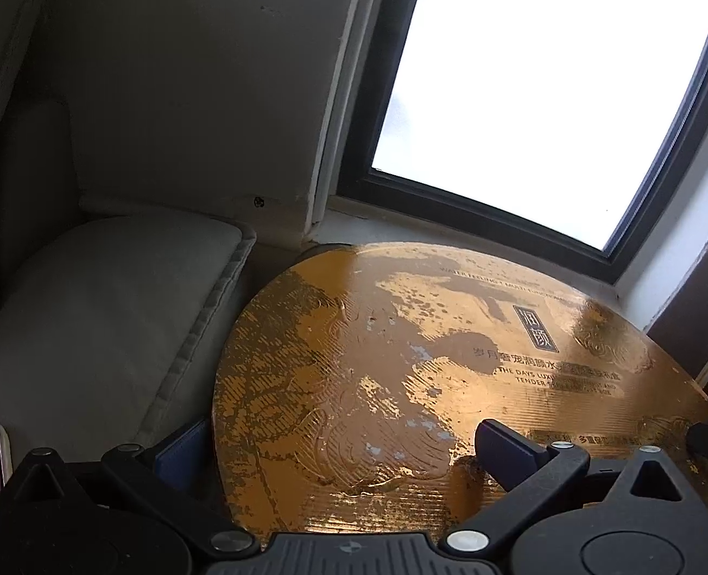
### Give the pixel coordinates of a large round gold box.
(401,369)

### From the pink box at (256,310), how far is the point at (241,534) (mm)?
This image doesn't seem to have a pink box in it.

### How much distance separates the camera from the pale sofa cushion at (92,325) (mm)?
It's 256mm away.

